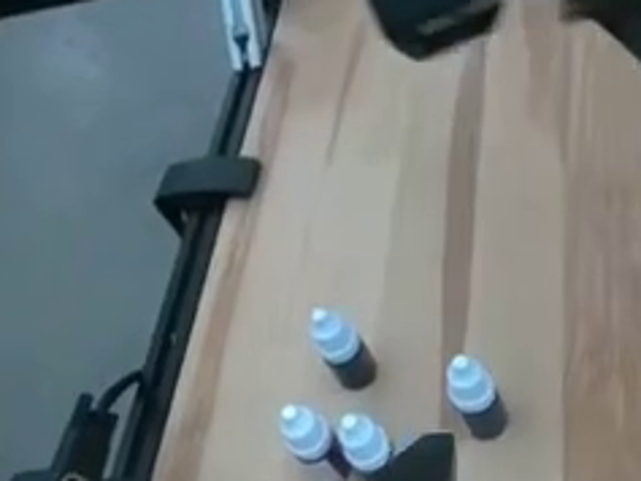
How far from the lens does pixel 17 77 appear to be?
2388 mm

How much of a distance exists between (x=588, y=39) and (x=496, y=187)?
11.4 centimetres

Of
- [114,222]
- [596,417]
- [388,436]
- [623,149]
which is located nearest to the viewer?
[596,417]

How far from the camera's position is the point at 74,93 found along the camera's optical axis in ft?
7.397

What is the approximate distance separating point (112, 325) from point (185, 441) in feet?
4.372

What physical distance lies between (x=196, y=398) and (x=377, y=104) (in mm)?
197

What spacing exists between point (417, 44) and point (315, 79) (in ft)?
0.869

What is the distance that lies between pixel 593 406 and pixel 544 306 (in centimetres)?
5.6

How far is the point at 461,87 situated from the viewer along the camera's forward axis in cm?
49.3

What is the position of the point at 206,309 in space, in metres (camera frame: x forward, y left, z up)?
(0.458, 0.055, -0.036)

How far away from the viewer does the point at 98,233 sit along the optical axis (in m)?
1.884

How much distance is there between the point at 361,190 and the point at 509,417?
0.163 metres

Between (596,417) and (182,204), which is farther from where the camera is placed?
(182,204)

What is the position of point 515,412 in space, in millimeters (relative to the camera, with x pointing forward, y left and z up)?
(355, -81, -72)

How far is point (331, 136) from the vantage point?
50.6cm

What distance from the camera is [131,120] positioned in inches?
82.62

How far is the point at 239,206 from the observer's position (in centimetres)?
49.7

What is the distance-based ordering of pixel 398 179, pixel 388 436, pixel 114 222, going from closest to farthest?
1. pixel 388 436
2. pixel 398 179
3. pixel 114 222

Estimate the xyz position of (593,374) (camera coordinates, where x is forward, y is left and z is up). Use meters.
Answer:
(0.351, -0.114, -0.056)

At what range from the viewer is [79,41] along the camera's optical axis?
2393 millimetres

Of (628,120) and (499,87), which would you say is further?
(499,87)

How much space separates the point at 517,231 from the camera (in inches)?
16.31
